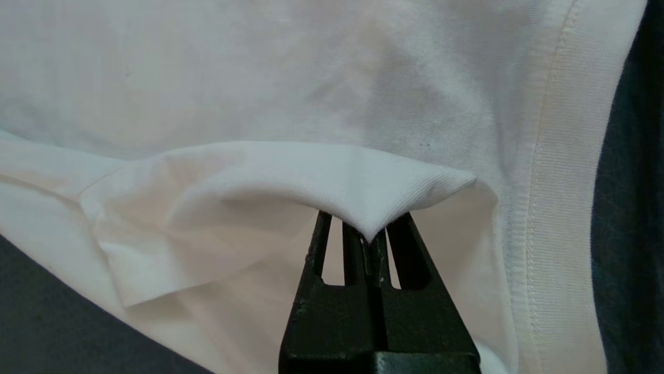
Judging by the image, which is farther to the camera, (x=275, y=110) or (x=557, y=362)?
(x=275, y=110)

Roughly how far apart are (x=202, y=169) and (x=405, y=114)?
9.4 centimetres

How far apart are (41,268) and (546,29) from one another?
13.25 inches

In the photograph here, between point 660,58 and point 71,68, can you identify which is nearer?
point 660,58

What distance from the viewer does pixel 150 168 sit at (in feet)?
0.60

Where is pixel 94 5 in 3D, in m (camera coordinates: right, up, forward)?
(-0.150, 0.115, 0.228)

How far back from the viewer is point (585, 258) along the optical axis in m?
0.13

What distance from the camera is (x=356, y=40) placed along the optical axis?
0.519 ft

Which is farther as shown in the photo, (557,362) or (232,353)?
(232,353)

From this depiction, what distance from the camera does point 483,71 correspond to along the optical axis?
0.454 feet

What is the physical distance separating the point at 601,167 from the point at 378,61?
9.6 cm

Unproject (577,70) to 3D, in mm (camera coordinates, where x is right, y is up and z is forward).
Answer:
(86, 41, 129)

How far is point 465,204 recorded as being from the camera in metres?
0.14

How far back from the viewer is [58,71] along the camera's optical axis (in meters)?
0.24

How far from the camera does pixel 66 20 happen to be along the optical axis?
236 mm

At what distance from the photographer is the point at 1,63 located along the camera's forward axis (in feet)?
0.85
